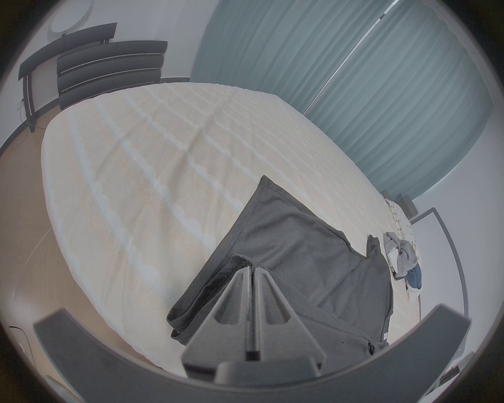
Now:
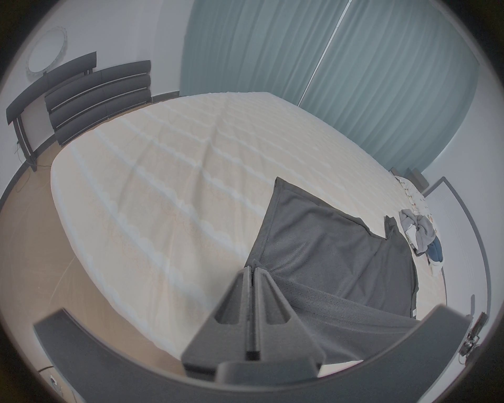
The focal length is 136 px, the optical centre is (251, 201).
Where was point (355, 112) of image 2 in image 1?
[358, 130]
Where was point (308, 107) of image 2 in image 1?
[313, 117]
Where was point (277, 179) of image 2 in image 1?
[263, 177]
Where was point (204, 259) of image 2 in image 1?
[168, 244]
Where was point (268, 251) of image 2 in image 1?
[237, 248]
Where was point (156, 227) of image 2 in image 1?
[127, 202]
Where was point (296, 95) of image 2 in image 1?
[303, 104]
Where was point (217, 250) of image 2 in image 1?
[183, 237]
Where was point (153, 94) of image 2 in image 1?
[162, 76]
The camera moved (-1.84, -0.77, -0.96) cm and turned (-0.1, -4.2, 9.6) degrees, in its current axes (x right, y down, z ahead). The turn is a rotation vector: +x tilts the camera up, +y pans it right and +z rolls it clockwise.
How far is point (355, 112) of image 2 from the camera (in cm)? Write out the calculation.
In image 1: (358, 130)
Lens distortion: too large to triangulate
Depth by eye ≈ 97.0 cm
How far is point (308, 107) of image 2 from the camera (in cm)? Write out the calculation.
In image 1: (313, 117)
Lens distortion: too large to triangulate
Depth by eye ≈ 114.5 cm
